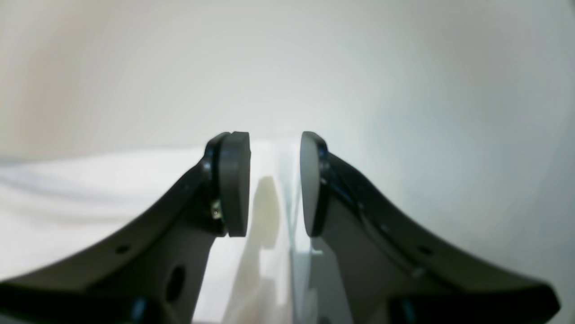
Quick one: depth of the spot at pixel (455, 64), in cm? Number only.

17.7

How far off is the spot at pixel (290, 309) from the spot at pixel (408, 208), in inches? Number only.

3.9

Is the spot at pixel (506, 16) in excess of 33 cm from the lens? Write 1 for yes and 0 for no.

0

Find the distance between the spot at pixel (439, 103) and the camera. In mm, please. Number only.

172

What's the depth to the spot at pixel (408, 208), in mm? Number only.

158

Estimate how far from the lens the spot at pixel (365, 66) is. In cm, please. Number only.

18.3

